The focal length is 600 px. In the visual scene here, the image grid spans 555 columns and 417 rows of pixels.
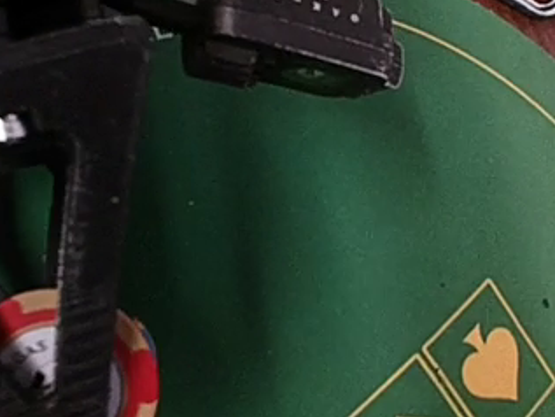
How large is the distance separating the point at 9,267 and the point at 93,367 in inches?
3.79

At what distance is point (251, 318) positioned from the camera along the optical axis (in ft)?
0.64

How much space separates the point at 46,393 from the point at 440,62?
8.53 inches

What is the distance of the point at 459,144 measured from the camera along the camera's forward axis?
0.24m

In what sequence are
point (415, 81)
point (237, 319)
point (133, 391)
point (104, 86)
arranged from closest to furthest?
point (104, 86) < point (133, 391) < point (237, 319) < point (415, 81)

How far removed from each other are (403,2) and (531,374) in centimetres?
16.8

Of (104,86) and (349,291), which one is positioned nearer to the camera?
(104,86)

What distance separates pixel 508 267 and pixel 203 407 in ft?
0.44

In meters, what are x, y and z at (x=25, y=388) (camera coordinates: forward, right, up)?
(0.094, -0.043, -0.032)

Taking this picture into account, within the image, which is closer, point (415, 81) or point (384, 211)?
point (384, 211)

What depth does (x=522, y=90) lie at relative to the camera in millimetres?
264

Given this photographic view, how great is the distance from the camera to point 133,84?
8.6 cm

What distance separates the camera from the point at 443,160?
237 mm

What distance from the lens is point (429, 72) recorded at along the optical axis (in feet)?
0.81

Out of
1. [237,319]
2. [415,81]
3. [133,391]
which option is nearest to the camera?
[133,391]

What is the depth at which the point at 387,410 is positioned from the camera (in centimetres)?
20.0

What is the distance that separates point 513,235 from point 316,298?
94 mm

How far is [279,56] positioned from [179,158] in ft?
0.26

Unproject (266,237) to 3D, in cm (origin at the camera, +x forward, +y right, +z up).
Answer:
(20.5, -0.4, -1.0)

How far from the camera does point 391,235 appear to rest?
0.22 metres

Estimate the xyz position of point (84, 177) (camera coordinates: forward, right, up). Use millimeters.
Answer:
(87, -29, 5)

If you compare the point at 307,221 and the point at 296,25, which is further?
the point at 307,221

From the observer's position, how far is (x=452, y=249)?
226 mm
